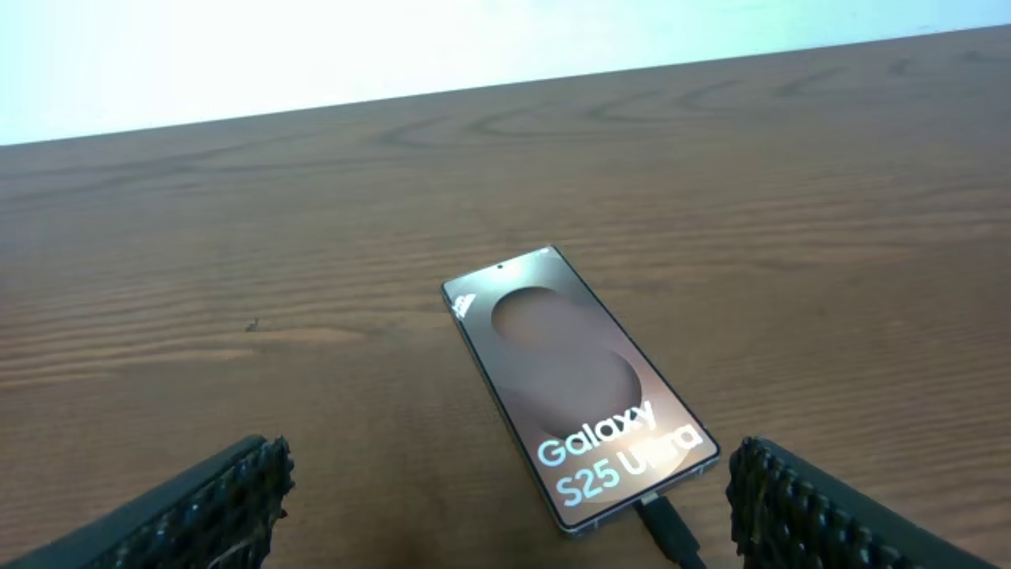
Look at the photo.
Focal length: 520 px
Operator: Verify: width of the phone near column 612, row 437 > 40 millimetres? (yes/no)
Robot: yes
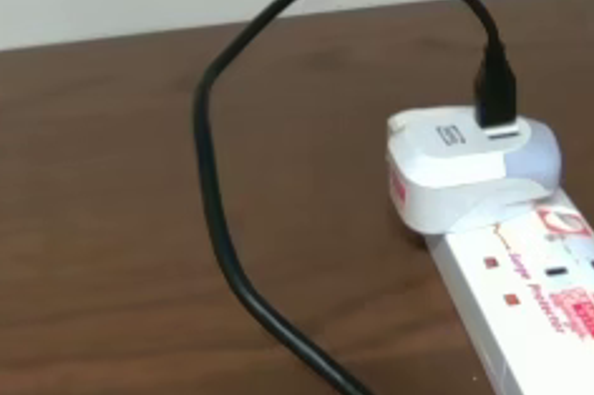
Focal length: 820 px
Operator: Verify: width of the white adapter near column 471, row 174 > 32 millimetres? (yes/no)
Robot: yes
